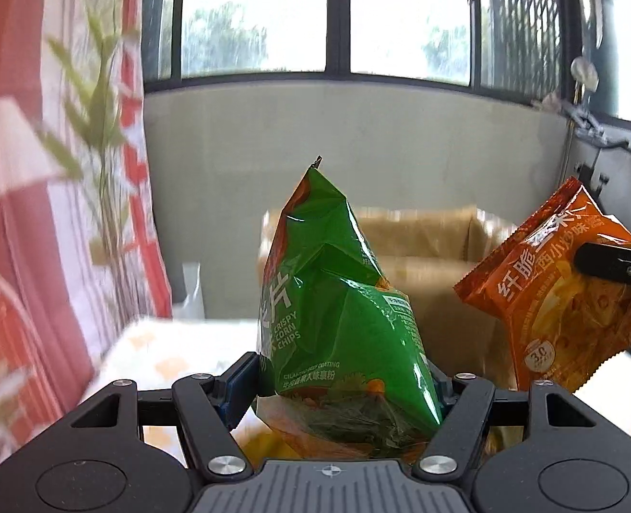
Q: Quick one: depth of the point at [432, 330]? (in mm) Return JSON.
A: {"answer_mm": 321}
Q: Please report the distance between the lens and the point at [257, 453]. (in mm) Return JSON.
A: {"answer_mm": 274}
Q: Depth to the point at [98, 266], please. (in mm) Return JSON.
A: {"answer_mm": 569}
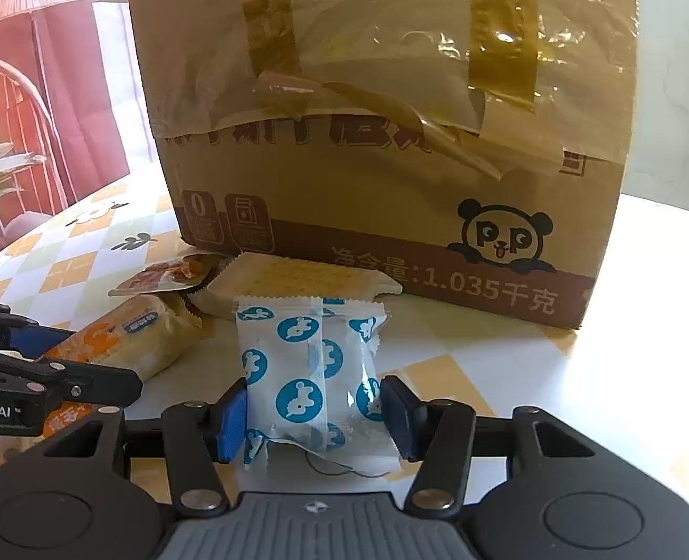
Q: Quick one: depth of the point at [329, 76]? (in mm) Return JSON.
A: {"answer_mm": 168}
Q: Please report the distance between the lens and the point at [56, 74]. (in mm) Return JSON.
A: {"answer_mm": 398}
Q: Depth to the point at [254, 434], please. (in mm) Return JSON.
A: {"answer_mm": 114}
